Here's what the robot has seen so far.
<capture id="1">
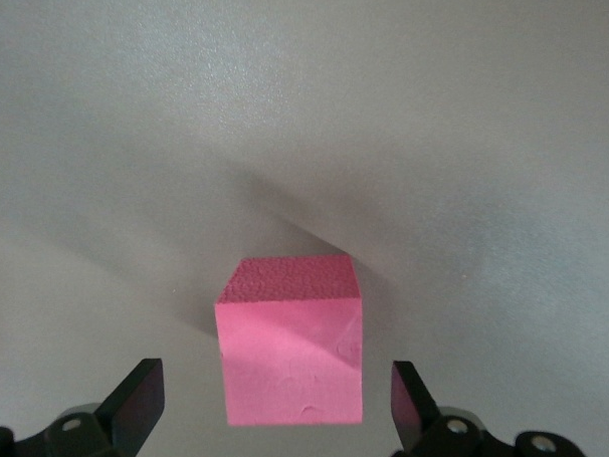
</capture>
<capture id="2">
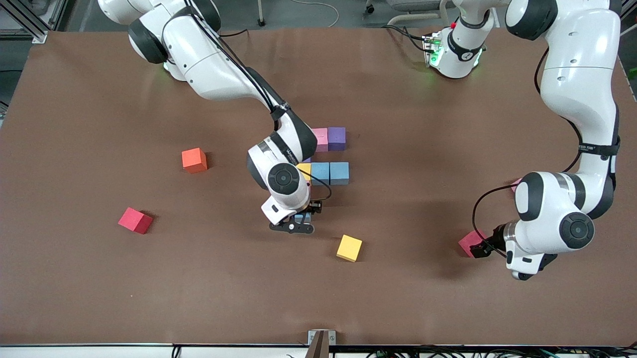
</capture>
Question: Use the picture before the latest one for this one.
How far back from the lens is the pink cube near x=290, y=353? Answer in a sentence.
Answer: The pink cube near x=290, y=353 has a depth from the camera of 16.0 centimetres.

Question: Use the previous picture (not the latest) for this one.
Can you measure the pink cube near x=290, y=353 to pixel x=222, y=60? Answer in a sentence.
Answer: A straight line from the pink cube near x=290, y=353 to pixel x=222, y=60 would be 14.0 centimetres long.

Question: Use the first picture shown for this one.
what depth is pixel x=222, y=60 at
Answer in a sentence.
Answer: From the lens, pixel x=222, y=60 is about 18.9 centimetres away.

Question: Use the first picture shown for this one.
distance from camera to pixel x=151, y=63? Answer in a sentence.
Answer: The depth of pixel x=151, y=63 is 19.0 centimetres.

